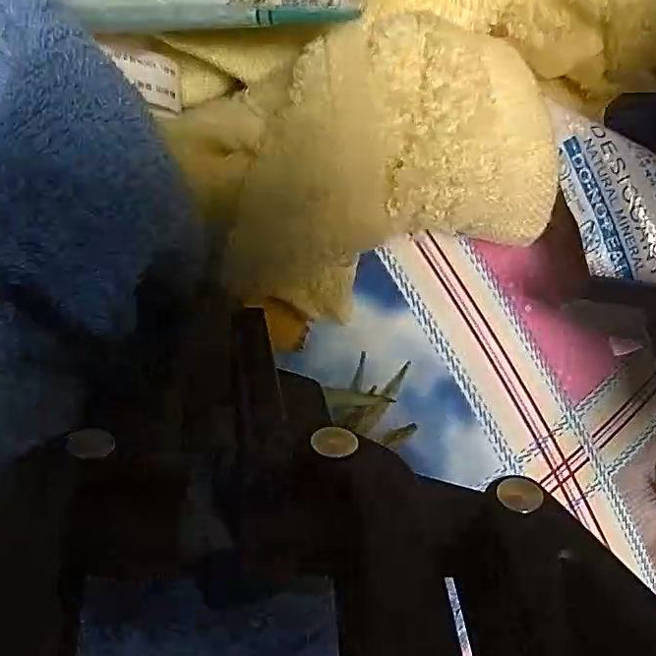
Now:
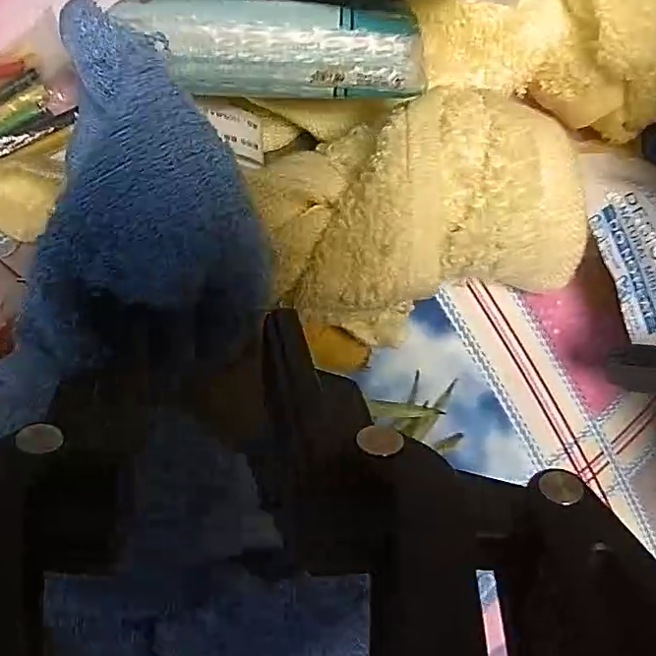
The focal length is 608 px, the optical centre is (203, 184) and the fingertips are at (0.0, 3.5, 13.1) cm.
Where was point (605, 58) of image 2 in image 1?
out of view
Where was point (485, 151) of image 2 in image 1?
[421, 71]
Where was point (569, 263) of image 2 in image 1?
[538, 207]
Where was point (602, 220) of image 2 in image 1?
[564, 154]
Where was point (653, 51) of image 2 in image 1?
out of view
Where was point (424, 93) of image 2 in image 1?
[360, 15]
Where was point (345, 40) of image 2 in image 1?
out of view
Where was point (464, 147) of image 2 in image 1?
[396, 67]
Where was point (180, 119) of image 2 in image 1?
[85, 63]
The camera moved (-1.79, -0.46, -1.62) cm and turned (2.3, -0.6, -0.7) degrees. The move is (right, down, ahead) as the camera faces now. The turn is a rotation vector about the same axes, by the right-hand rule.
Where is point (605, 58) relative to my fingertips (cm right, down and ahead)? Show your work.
In image 1: out of view, so can't triangulate
Depth by eye ≈ 13.6 cm
Right of the camera ≈ 10.9 cm
Down from the camera ≈ -3.4 cm
Offset = (right, down, depth) - fingertips = (10.9, -3.4, 13.6) - (0.0, 3.5, 13.1) = (10.9, -6.9, 0.5) cm
Between the fingers? no
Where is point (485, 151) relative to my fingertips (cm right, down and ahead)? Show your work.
In image 1: (421, 71)
Lens distortion: too large to triangulate
Depth by eye ≈ 11.9 cm
Right of the camera ≈ 6.0 cm
Down from the camera ≈ -0.7 cm
Offset = (right, down, depth) - fingertips = (6.0, -0.7, 11.9) - (0.0, 3.5, 13.1) = (6.0, -4.2, -1.2) cm
Between the fingers? no
